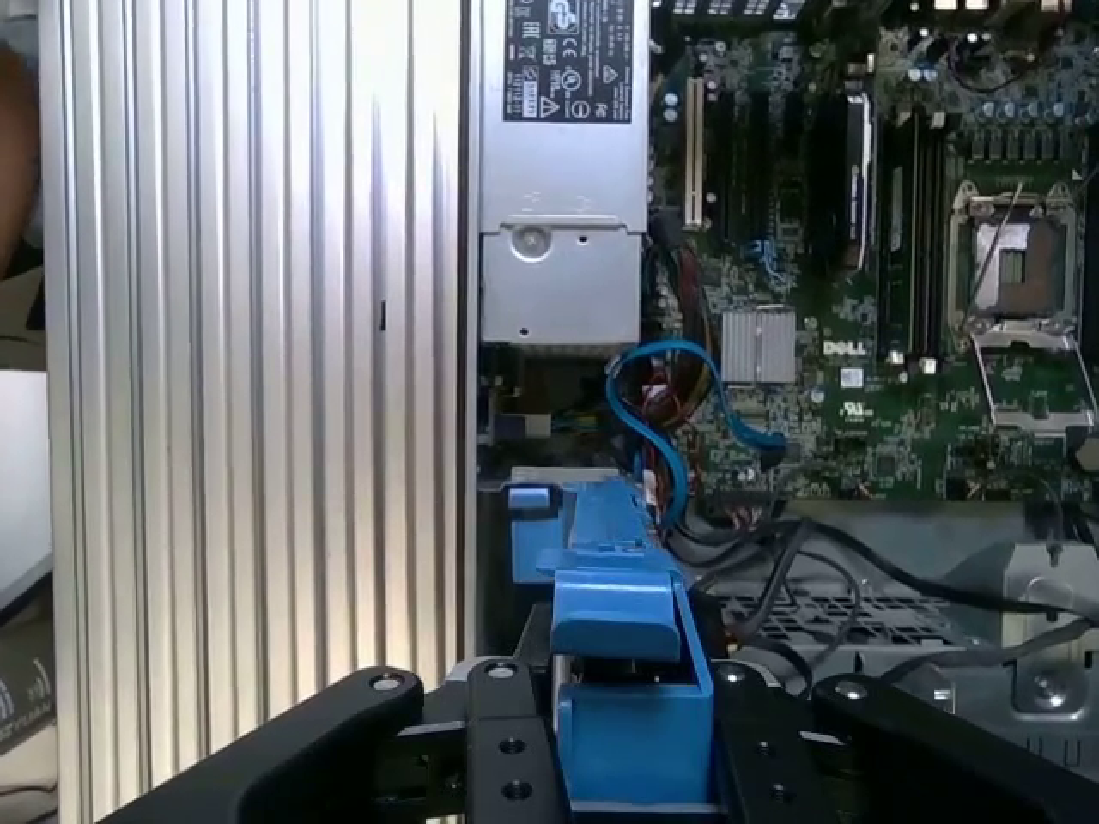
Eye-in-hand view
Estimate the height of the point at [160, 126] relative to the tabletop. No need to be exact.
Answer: 0.00 m
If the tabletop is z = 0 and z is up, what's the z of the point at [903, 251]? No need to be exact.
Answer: 0.04 m
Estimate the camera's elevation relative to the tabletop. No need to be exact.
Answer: 0.43 m
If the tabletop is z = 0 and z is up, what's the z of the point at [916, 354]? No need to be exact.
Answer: 0.03 m
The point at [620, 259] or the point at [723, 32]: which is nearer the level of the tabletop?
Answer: the point at [723, 32]
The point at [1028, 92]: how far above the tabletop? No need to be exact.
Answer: 0.02 m
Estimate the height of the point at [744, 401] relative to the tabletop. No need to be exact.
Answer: 0.02 m
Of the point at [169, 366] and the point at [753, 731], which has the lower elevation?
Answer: the point at [169, 366]
